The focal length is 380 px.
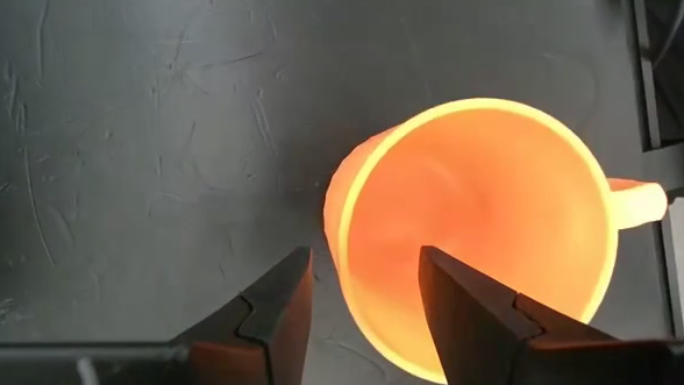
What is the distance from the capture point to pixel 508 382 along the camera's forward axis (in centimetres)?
6.2

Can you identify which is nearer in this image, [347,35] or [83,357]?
[83,357]

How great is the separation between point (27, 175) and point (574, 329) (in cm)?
23.0

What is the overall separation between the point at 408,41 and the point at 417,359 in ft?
0.53

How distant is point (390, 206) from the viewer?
20.4cm

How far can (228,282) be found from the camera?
0.653 ft

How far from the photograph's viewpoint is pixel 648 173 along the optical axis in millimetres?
232

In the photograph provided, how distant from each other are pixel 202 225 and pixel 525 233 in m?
0.15

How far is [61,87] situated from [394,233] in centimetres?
18.4

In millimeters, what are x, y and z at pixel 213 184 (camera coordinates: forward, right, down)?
(195, -67, -4)

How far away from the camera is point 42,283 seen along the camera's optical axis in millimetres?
185

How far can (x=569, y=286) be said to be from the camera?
0.13 metres

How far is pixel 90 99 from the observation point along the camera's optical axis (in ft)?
0.60

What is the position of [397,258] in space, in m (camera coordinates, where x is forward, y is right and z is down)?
(0.204, 0.030, 0.036)

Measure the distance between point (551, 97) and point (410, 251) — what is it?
0.12 m

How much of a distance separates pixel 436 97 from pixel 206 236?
0.14 metres

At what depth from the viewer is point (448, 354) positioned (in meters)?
0.09

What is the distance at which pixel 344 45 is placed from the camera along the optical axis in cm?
20.0

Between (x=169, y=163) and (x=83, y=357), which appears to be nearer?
(x=83, y=357)

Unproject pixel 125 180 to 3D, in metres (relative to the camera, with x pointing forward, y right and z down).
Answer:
(0.188, -0.110, -0.006)

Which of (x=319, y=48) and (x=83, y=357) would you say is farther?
(x=319, y=48)
